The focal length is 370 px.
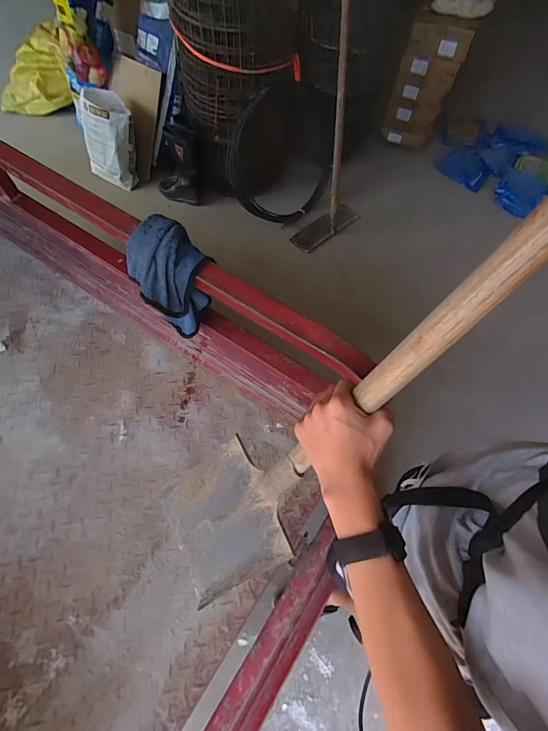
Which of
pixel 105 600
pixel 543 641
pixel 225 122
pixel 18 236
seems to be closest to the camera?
pixel 543 641

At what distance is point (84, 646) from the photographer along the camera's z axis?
73.0cm

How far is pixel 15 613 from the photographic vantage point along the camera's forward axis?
74.9cm

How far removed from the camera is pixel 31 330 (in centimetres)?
103.7

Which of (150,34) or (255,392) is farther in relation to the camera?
(150,34)

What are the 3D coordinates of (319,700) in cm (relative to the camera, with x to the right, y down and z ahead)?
(14.1, 103.5, 114.0)

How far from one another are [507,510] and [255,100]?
1973 mm

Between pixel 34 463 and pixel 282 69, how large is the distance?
6.300 ft

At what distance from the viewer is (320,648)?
119.3cm

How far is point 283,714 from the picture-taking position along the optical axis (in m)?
1.130

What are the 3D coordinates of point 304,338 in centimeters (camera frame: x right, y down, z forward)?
(4.4, -3.8, 53.4)

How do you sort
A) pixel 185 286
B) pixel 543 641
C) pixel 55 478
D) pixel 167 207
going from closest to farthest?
pixel 543 641 < pixel 185 286 < pixel 55 478 < pixel 167 207

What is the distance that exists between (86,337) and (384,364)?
3.013 feet

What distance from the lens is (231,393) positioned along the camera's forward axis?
946 millimetres

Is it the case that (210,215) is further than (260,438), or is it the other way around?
(210,215)

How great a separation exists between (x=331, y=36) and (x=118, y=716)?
266.8cm

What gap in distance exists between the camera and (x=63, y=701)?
69.4cm

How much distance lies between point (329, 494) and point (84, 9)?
252.8 centimetres

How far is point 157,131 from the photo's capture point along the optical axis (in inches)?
80.54

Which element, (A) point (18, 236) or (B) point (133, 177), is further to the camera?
(B) point (133, 177)

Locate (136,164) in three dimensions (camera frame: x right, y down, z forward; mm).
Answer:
(-807, -1178, 2159)

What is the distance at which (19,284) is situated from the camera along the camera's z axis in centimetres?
110.8

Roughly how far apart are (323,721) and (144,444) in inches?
40.37
